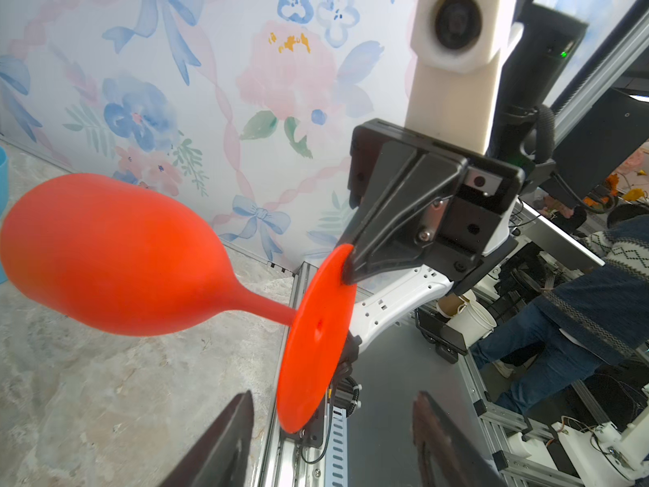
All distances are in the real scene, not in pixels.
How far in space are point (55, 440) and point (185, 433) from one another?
0.422 ft

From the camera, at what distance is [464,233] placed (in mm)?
168

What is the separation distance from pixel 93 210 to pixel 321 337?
5.06 inches

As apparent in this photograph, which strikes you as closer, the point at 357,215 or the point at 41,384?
the point at 357,215

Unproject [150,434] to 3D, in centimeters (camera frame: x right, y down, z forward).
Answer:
(-21.6, 22.3, 34.4)

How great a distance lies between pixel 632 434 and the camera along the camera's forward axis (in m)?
0.60

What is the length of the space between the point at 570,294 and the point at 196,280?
1.67 m

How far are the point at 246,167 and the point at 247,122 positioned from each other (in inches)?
3.51

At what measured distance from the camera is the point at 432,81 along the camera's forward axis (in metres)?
0.14

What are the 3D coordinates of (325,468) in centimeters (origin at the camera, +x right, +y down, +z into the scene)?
(0.2, 31.9, 40.9)

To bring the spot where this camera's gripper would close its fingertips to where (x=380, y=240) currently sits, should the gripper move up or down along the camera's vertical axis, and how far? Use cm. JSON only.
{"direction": "up", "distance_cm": 5.3}

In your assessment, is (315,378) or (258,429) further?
(258,429)

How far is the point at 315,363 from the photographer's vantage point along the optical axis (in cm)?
11.1

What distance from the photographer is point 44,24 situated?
51.0 cm

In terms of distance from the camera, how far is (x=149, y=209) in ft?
0.47

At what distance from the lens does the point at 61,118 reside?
0.59 meters

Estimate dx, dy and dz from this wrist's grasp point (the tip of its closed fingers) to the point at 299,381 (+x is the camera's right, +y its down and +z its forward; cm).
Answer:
(-1.2, -0.5, 0.4)

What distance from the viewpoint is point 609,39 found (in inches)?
18.07

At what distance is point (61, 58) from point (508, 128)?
2.478 feet

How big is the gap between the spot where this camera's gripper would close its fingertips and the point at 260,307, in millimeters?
57

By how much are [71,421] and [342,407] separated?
37.7 centimetres

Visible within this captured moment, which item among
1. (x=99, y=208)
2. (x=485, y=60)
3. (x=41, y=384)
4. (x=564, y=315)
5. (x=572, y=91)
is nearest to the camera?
(x=485, y=60)

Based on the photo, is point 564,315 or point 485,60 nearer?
point 485,60

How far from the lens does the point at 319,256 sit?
2.418 ft

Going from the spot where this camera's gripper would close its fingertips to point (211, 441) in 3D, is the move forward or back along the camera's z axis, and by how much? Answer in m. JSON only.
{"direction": "back", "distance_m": 0.024}

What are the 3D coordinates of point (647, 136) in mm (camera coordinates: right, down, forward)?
(681, -210, 553)

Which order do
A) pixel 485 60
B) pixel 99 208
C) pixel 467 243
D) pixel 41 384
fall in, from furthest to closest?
pixel 41 384
pixel 467 243
pixel 99 208
pixel 485 60
